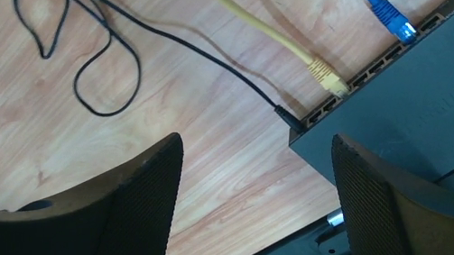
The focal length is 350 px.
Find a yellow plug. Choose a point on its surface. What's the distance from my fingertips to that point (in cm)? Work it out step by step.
Where the fingertips would meet: at (257, 144), depth ≈ 14.9 cm
Yellow plug: at (327, 76), depth ≈ 24.7 cm
Ahead = object depth - fingertip depth = 24.7 - 14.9 = 9.8 cm
Right of the fingertips ≈ 4.9 cm
Down from the fingertips ≈ -3.5 cm
Distance = sqrt(ahead^2 + right^2 + down^2) = sqrt(9.8^2 + 4.9^2 + (-3.5)^2) = 11.5 cm
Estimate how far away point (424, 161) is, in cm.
26.3
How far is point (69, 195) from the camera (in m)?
0.084
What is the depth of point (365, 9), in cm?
23.9
